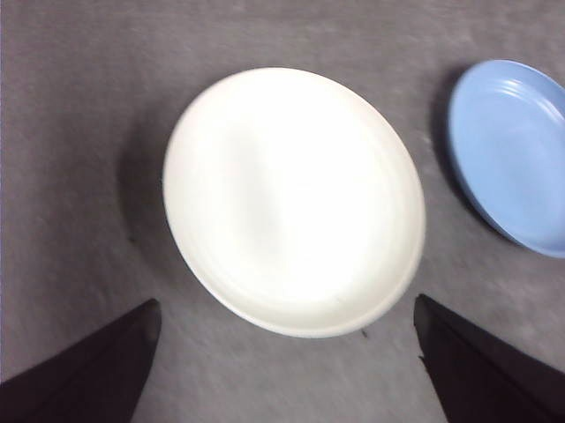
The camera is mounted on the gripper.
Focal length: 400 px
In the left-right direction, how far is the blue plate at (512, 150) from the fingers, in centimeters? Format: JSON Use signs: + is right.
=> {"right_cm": 22.5}
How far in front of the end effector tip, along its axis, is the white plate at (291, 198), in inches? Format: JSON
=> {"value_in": 7.8}
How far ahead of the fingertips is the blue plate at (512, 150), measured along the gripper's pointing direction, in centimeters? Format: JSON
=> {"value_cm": 30.0}
